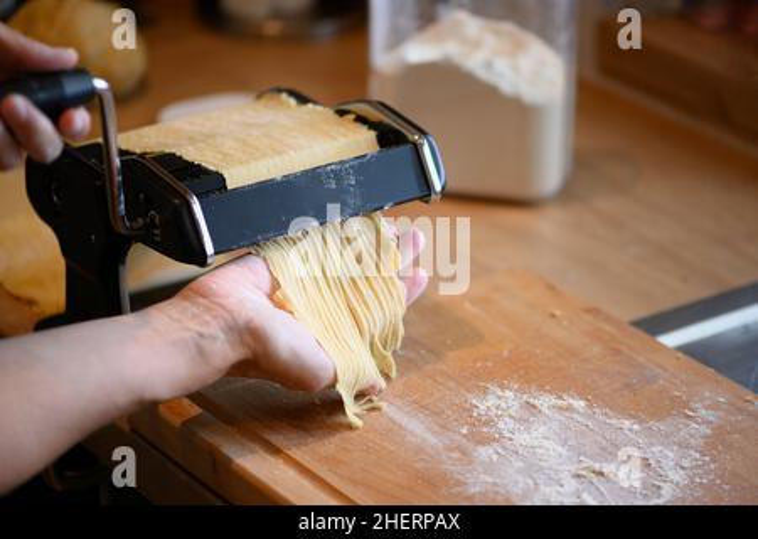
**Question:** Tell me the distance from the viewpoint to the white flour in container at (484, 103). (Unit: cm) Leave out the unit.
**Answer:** 152.3

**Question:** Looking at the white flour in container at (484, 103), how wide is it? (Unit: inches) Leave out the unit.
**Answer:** 4.5

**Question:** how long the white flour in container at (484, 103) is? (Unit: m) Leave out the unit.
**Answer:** 0.160

